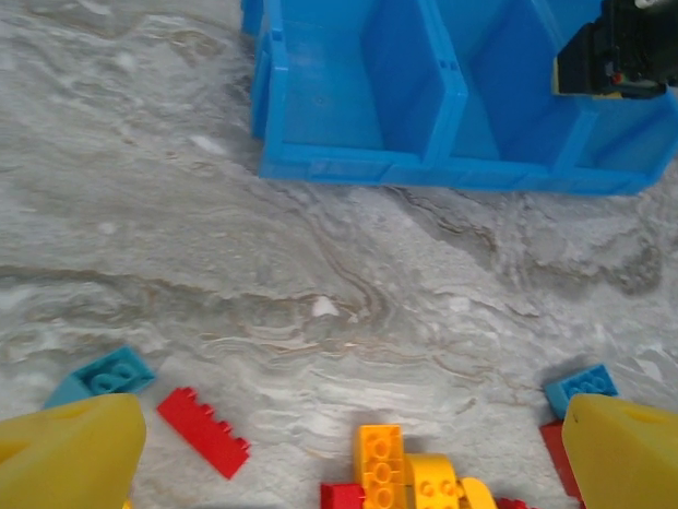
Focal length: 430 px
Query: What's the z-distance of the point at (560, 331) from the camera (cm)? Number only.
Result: 42.6
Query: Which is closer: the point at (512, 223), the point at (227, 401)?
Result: point at (227, 401)
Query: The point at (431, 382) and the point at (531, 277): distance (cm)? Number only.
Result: 17.0
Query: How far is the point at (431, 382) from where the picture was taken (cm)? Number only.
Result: 36.0
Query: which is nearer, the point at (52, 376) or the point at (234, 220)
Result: point at (52, 376)
